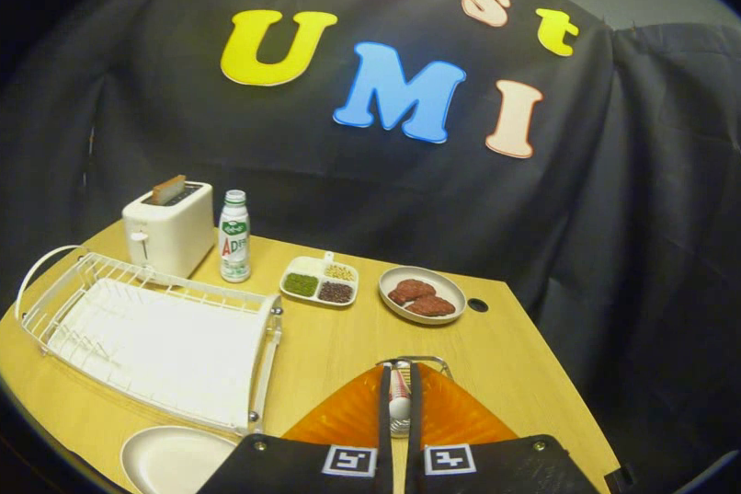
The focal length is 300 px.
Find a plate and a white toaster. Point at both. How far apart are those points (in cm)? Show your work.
Plate: at (449, 292), depth ≈ 68.0 cm
White toaster: at (171, 225), depth ≈ 39.2 cm
Difference across the image ≈ 51.6 cm
Depth difference = 68.0 - 39.2 = 28.8 cm
Distance = √(difference across the image² + depth difference²) = √(51.6² + 28.8²) = 59.1 cm
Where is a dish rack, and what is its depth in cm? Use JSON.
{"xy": [171, 338], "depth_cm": 33.2}
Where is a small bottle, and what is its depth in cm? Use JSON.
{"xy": [233, 218], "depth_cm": 46.1}
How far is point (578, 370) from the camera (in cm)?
83.0
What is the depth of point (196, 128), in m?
0.67
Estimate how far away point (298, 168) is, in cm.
80.9
